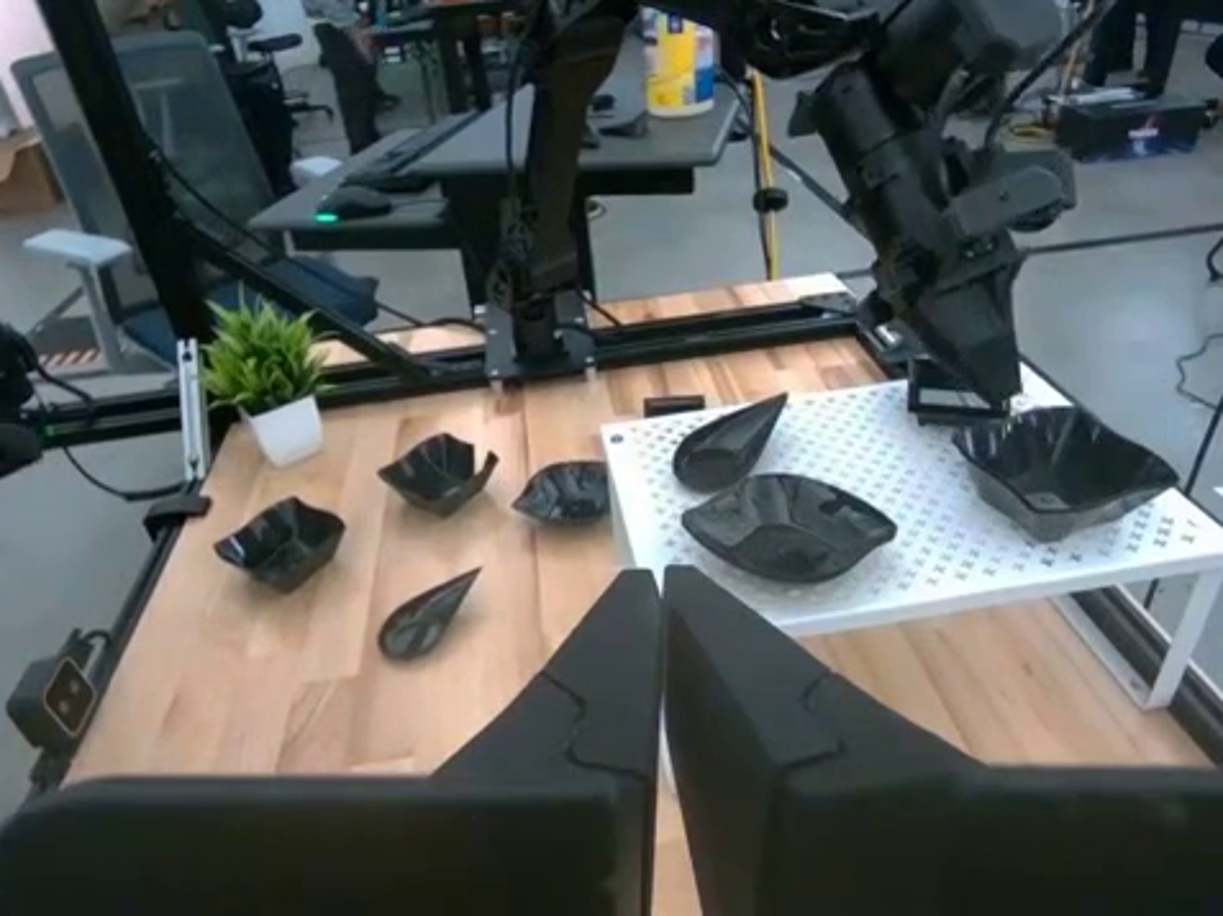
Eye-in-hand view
Prompt: Grasp planning: width of the glossy black plate at (x=785, y=527)?
Response: Roughly 0.088m.

Prompt: The glossy black plate at (x=785, y=527) from the white perforated board at (x=962, y=560), distance?
Response: Roughly 0.100m.

Prompt: How much distance separates the camera from the white perforated board at (x=962, y=560)?
Response: Roughly 0.450m.

